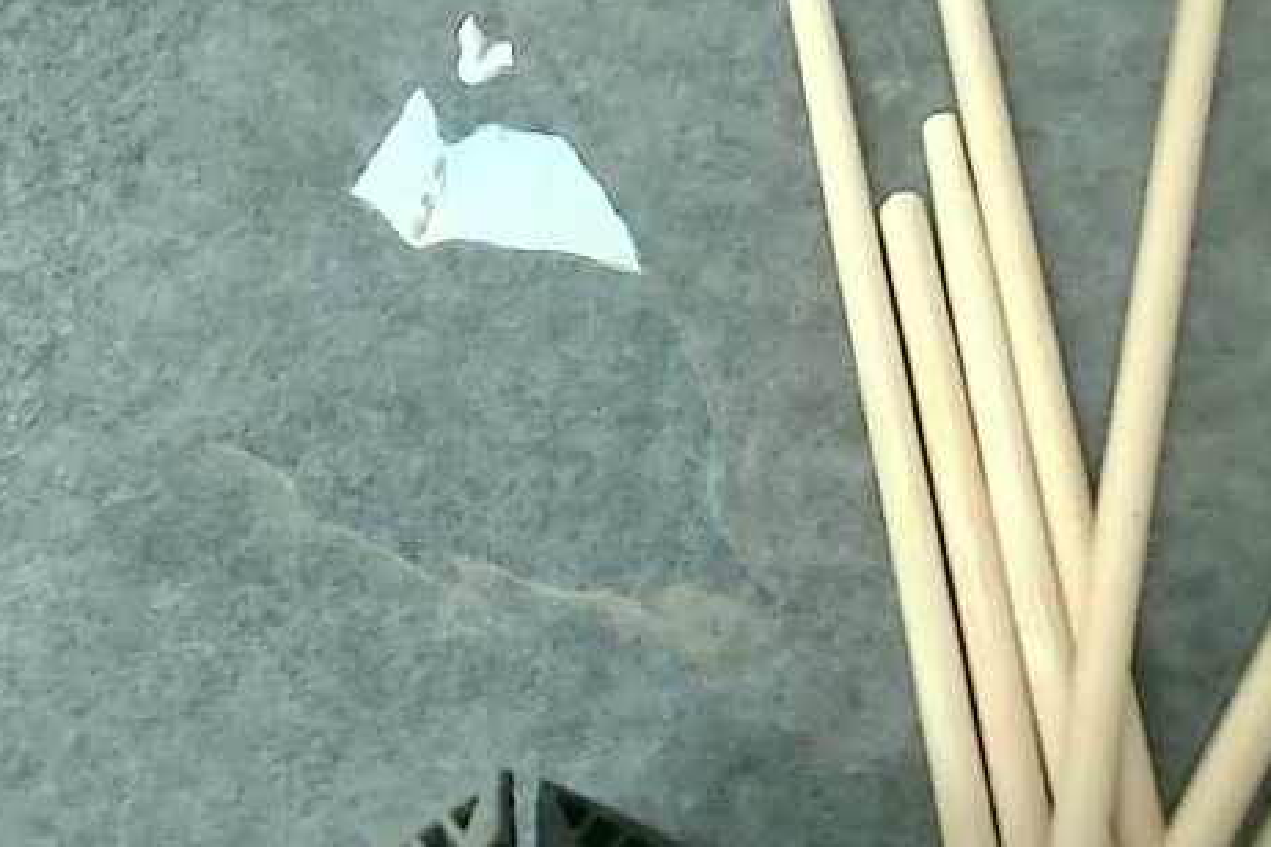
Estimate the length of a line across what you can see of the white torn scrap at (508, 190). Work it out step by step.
Actual size ≈ 1.8 cm
Opposite edges: (489, 246), (528, 132)
Apparent size = √((528 - 489)² + (246 - 132)²) = 120 px
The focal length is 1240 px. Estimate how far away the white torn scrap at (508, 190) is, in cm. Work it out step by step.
Distance = focal length · actual size / apparent size = 1240 · 1.8 / 120 = 18.6 cm
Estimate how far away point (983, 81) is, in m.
0.161
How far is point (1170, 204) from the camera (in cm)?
15.4
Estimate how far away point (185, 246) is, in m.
0.186
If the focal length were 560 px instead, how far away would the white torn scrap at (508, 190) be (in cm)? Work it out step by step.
Distance = focal length · actual size / apparent size = 560 · 1.8 / 120 = 8.4 cm
